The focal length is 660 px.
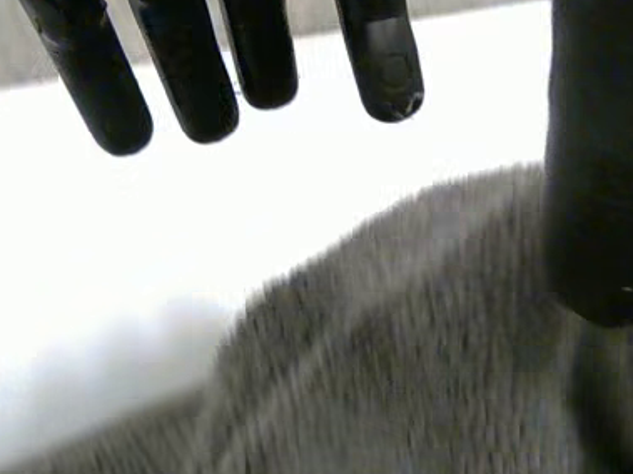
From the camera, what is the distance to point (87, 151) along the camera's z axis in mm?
417

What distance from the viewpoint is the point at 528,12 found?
2.194 ft

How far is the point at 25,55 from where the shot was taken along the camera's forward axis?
0.556m

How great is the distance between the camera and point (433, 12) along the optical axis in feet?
2.233

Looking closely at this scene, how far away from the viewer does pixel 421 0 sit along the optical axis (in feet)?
2.199

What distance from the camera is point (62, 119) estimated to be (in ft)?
1.554
